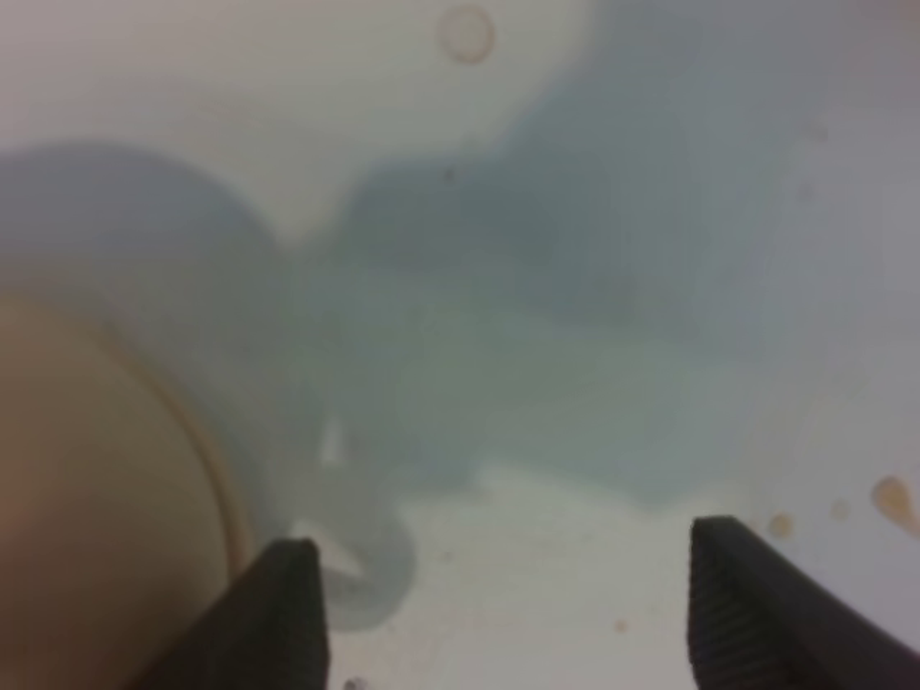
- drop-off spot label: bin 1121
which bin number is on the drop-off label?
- the drop-off label says bin 1121.
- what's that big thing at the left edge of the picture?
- a brownish round object, partly cut off
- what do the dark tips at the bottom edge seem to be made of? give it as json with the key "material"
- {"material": "rubber or plastic"}
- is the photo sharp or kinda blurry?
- it's pretty blurry, with soft edges all over.
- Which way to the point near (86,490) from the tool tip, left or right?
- left
